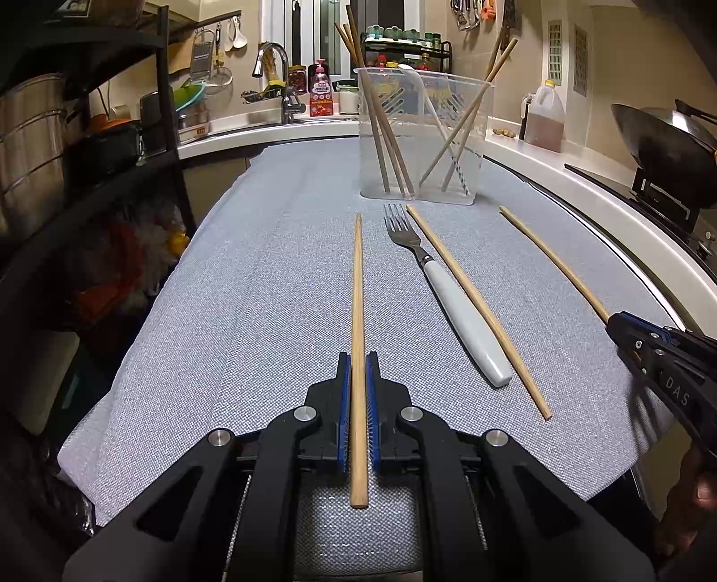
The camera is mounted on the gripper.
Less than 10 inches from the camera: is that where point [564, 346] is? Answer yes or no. yes
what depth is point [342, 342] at 5.6 inches, roughly.
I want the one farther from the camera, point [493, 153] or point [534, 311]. Point [493, 153], by depth.
